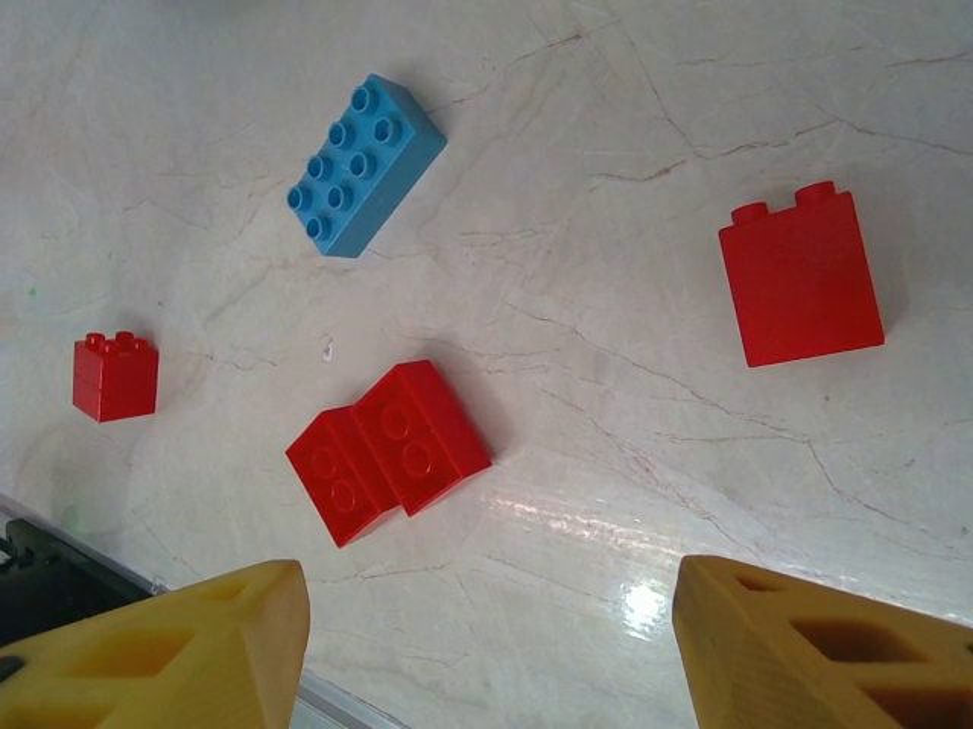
Would it be wrong to say the red lego @ 795,261 is in the right half of the picture? No.
If a spotlight sweeping sideways lit the long blue lego @ 383,143 first and then the red lego @ 795,261, which way was it moving, right or left? Right.
